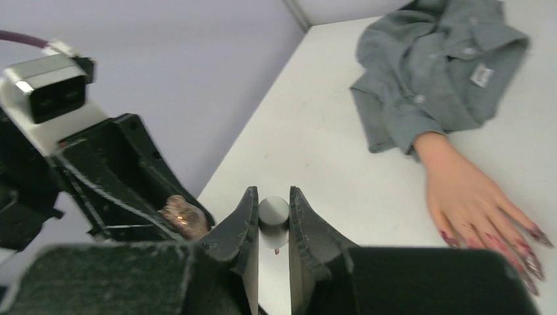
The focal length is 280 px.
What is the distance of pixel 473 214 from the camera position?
33.9 cm

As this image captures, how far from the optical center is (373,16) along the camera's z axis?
0.724 metres

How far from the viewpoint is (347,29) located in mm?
758

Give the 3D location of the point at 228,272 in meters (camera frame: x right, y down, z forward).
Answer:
(-0.008, 0.018, 0.046)

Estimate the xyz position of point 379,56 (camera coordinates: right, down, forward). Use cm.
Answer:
(18.7, -19.1, 52.3)

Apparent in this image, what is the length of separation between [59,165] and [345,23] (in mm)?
764

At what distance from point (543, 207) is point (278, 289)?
391 millimetres

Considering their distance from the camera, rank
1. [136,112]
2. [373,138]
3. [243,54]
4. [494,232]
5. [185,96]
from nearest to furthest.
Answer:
[494,232], [373,138], [136,112], [185,96], [243,54]

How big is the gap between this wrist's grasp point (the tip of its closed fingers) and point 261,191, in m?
0.499

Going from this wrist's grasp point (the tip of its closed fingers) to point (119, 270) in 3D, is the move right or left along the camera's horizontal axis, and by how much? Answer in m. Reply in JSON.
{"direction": "left", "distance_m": 0.017}

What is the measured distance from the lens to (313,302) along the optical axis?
2.26 inches

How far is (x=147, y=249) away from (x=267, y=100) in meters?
0.804

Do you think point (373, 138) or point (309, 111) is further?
point (309, 111)

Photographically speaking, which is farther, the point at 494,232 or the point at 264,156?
the point at 264,156

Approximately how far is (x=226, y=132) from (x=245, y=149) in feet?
0.374

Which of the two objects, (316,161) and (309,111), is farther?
(309,111)

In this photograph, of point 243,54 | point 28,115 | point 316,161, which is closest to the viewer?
point 28,115

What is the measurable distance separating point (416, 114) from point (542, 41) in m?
0.227

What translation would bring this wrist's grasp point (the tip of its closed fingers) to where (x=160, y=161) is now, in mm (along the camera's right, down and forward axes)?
(-105, -17, 105)

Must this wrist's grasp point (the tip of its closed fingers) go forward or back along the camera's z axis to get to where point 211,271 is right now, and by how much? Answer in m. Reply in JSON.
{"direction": "back", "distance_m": 0.108}

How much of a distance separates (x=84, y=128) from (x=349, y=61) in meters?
0.597

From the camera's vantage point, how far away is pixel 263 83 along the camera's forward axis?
0.874 meters

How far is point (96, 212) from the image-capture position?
0.233 m

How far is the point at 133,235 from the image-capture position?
0.245m

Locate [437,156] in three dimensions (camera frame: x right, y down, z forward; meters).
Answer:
(0.219, -0.005, 0.390)

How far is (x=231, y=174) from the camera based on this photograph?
0.745m

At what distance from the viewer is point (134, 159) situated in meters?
0.250
